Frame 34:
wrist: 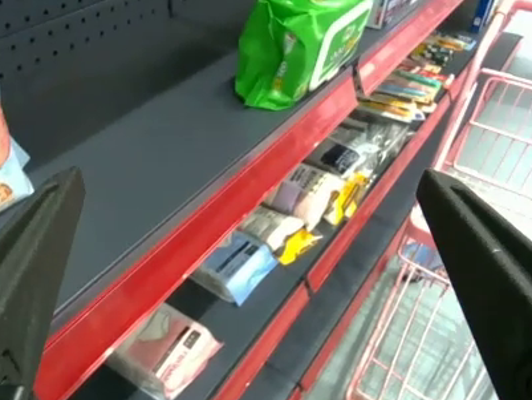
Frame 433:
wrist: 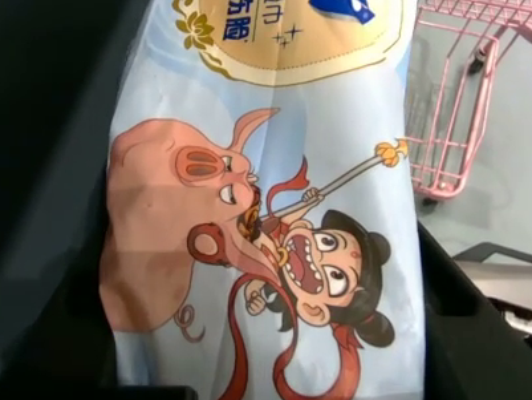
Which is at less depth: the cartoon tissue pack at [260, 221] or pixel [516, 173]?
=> The cartoon tissue pack at [260, 221]
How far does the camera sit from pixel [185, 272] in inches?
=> 3.8 inches
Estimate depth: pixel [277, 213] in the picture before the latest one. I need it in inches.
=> 35.5 inches
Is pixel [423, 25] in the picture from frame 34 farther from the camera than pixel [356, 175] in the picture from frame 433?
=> Yes
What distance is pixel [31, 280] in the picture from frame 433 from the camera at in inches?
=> 7.5 inches
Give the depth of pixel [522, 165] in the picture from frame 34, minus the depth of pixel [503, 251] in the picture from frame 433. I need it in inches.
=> 37.0 inches
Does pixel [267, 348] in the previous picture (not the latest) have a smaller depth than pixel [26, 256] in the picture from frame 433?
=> No
